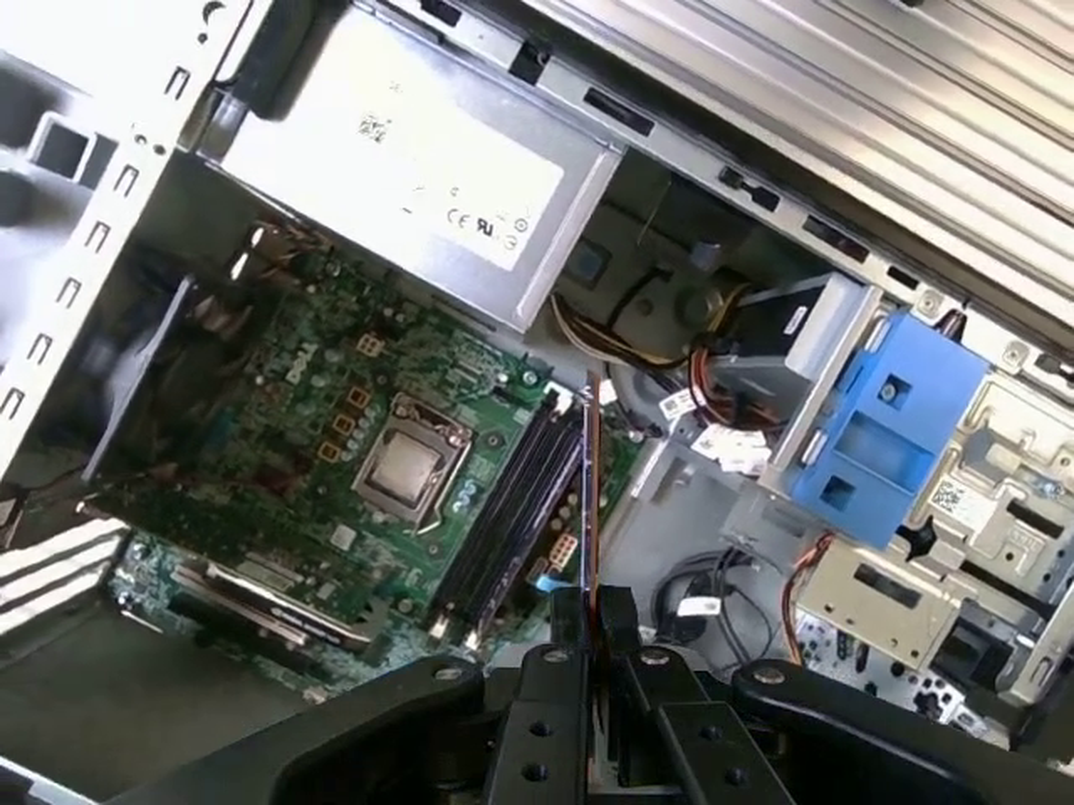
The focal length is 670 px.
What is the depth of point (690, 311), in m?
0.407
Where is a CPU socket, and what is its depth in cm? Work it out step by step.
Pixel: (420, 451)
Endpoints: (389, 514), (438, 413)
Size in pixels = sqrt((438 - 389)**2 + (514 - 413)**2) = 112 px
Physical size ~ 6.7 cm
Distance from the camera = focal length * physical size / size in pixels = 670 * 6.7 / 112 = 40.1 cm
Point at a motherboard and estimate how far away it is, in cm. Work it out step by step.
Pixel: (375, 493)
Endpoints: (258, 667), (459, 320)
Size in pixels = sqrt((459 - 258)**2 + (667 - 320)**2) = 401 px
Physical size ~ 24.5 cm
Distance from the camera = focal length * physical size / size in pixels = 670 * 24.5 / 401 = 40.9 cm
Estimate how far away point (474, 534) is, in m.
0.396
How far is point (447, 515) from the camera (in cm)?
40.0
